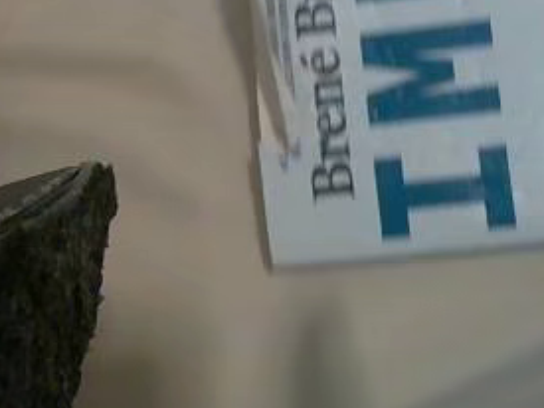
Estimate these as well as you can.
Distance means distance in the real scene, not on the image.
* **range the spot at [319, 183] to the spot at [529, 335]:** 75 mm
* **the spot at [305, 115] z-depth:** 244 mm
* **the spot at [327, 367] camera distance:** 247 mm
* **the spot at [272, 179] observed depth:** 247 mm
